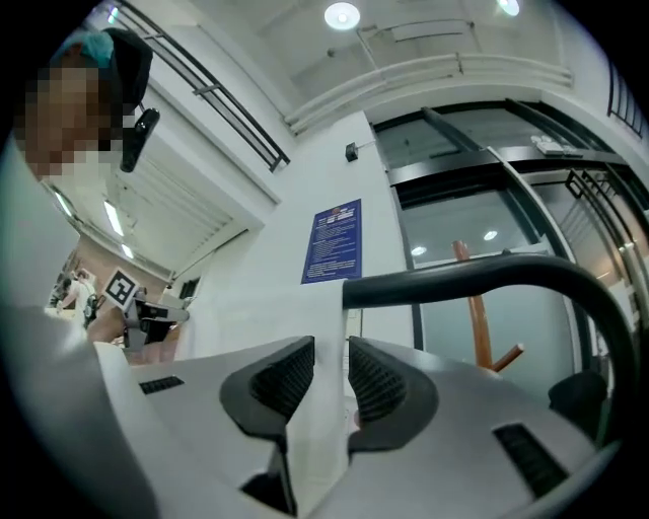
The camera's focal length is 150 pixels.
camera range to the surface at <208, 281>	160.7 cm
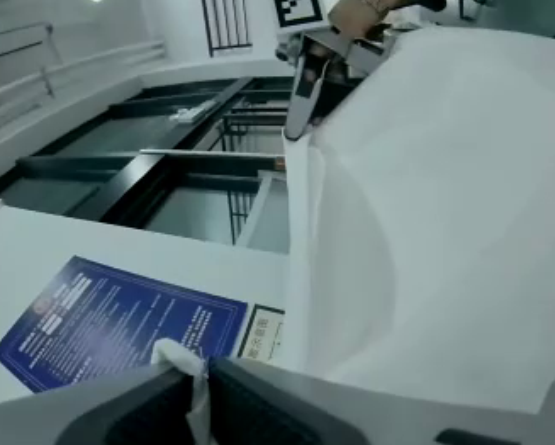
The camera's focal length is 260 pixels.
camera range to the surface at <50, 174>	178.6 cm
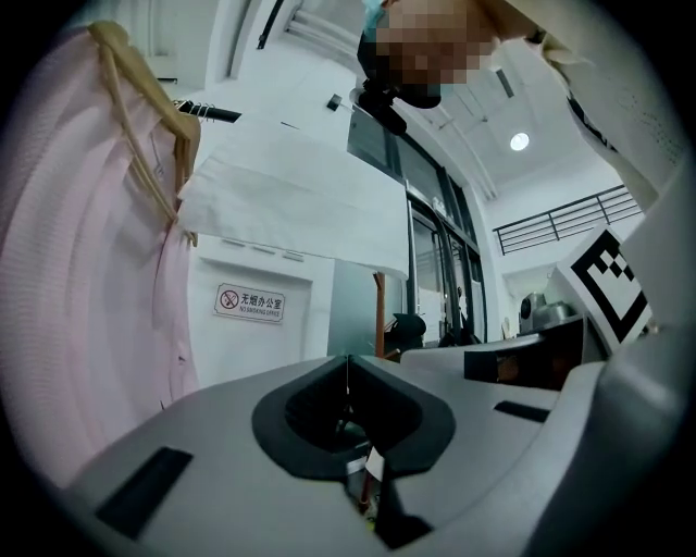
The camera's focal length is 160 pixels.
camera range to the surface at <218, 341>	46.3 cm
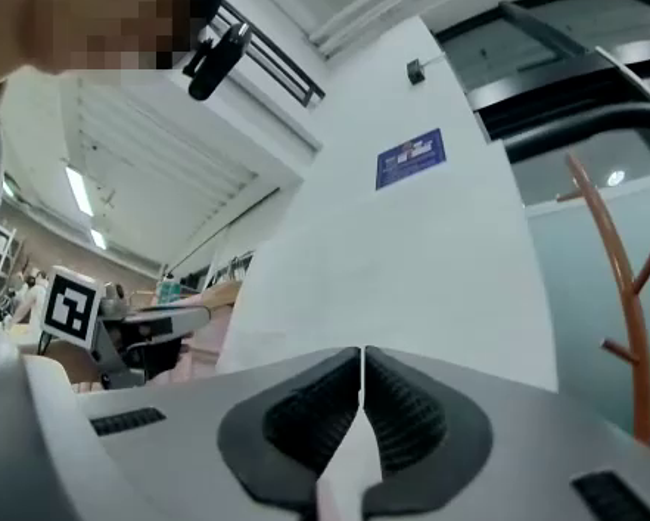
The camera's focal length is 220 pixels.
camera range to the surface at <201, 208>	257.4 cm
